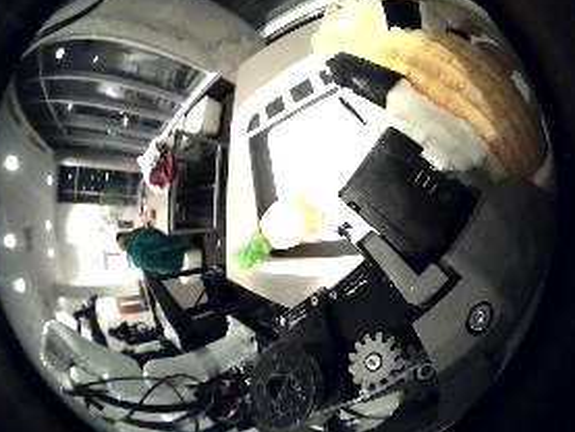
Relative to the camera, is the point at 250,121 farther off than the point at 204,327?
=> No
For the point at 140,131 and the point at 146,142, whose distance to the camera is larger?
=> The point at 146,142
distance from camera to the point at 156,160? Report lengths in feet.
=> 3.5 ft
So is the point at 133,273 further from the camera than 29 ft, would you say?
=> No
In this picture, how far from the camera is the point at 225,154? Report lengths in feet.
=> 5.2 ft
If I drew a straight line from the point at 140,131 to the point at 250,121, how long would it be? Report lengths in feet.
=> 16.8 ft
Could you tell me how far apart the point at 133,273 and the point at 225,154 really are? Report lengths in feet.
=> 18.8 ft
